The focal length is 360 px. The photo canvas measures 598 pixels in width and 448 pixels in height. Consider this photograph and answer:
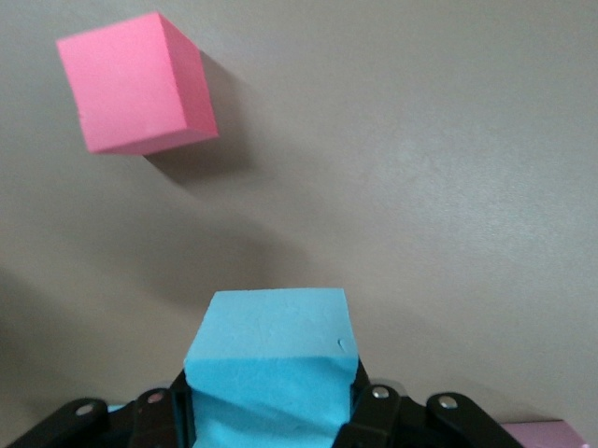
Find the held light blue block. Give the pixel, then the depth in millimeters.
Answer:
(271,355), 121 millimeters

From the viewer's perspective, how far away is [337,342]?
5.05 inches

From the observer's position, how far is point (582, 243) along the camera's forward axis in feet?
0.787

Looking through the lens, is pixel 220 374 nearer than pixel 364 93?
Yes

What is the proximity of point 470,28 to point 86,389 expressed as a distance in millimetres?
386

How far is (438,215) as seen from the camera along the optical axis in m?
0.245

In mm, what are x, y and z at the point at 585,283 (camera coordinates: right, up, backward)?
(194, -39, -244)

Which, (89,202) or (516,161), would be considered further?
(89,202)

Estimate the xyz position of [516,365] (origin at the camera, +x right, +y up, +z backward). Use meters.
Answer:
(0.154, -0.101, -0.257)

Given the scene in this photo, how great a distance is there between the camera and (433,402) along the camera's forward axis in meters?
0.107

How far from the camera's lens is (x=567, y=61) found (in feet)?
0.732

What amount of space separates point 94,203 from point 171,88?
0.416ft

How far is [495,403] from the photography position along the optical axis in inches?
10.34

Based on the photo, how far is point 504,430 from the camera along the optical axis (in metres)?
0.094

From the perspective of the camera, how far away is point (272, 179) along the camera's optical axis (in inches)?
9.89

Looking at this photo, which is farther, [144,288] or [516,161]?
[144,288]

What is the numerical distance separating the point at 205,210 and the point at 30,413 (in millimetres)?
232

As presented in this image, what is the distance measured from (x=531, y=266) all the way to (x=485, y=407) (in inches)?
4.33
